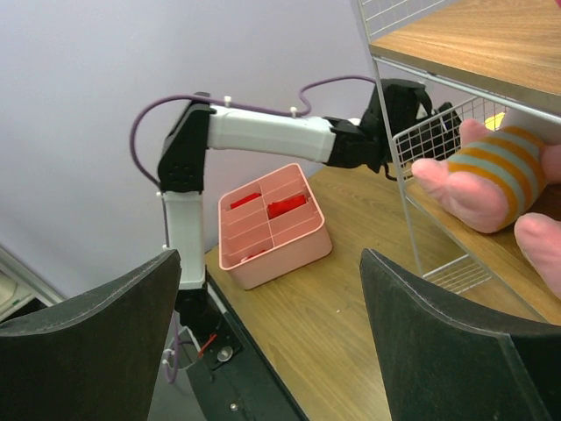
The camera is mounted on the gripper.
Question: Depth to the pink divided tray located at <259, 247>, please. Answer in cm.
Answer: 74.8 cm

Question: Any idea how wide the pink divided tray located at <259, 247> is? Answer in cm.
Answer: 23.8 cm

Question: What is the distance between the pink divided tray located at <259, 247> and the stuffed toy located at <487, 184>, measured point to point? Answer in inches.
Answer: 21.1 in

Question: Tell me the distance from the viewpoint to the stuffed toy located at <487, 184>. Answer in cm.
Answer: 26.3 cm

